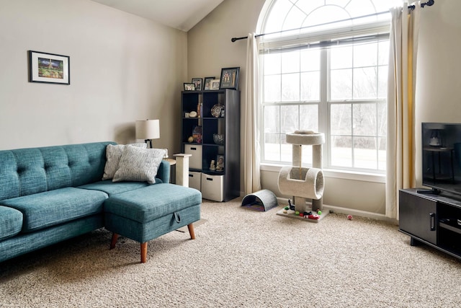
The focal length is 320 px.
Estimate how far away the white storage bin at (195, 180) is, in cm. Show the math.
Endpoints: (195, 171), (195, 189)
True size ≈ 24.4 cm
Size in pixels = 189 − 171 = 18 px
Depth = focal length × true size / size in pixels = 320 × 24.4 / 18 = 433.8 cm
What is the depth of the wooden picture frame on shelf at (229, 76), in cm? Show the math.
Endpoints: (229, 67), (229, 89)
True size ≈ 29.8 cm
Size in pixels = 89 − 67 = 22 px
Depth = focal length × true size / size in pixels = 320 × 29.8 / 22 = 433.5 cm
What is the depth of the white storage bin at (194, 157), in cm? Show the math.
Endpoints: (193, 144), (193, 169)
True size ≈ 35.2 cm
Size in pixels = 169 − 144 = 25 px
Depth = focal length × true size / size in pixels = 320 × 35.2 / 25 = 450.6 cm
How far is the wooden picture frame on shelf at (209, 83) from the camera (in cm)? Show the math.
Endpoints: (209, 76), (209, 89)
True size ≈ 19.2 cm
Size in pixels = 89 − 76 = 13 px
Depth = focal length × true size / size in pixels = 320 × 19.2 / 13 = 472.6 cm
